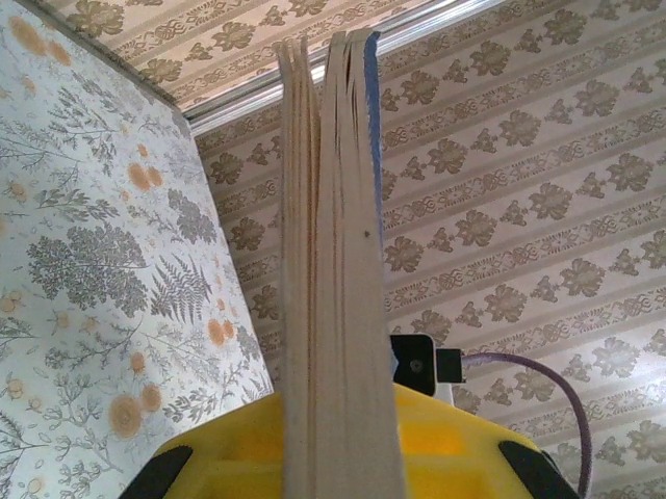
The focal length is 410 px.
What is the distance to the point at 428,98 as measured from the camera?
0.750 meters

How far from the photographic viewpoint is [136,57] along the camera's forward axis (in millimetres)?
621

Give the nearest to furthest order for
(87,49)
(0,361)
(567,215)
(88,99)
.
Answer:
(0,361)
(88,99)
(87,49)
(567,215)

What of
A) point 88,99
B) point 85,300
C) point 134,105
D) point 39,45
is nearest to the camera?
point 85,300

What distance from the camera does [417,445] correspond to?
2.85 inches

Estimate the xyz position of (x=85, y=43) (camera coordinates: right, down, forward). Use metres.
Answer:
(-0.341, -0.281, 0.545)

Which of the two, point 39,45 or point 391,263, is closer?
point 39,45

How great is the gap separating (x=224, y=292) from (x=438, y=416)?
617mm

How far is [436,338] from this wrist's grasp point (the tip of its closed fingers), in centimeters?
66.5

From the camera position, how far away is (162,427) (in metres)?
0.412

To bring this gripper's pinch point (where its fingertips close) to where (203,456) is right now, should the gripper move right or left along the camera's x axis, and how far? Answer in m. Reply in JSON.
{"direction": "left", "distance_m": 0.022}

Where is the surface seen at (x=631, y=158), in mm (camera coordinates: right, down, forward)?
(502, -156, 684)

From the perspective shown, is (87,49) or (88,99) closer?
(88,99)

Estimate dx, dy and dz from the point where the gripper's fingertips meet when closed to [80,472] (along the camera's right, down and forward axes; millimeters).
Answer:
(-199, 137, 216)

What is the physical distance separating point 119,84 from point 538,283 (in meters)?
0.732

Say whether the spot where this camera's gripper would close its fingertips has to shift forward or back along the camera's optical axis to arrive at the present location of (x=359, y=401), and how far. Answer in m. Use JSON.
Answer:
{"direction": "back", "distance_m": 0.034}

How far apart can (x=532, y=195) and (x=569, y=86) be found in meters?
0.204

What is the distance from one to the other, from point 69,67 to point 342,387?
0.572m

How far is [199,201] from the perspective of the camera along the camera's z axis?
68.5 centimetres

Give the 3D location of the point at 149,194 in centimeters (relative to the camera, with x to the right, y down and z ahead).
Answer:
(-25.1, -7.4, 54.2)

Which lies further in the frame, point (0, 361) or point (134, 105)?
point (134, 105)

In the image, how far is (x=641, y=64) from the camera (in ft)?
2.262

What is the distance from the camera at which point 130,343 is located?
41.2 cm

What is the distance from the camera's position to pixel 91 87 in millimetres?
501

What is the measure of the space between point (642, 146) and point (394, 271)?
471 mm

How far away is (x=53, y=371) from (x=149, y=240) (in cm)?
21.8

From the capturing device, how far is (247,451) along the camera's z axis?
0.072 meters
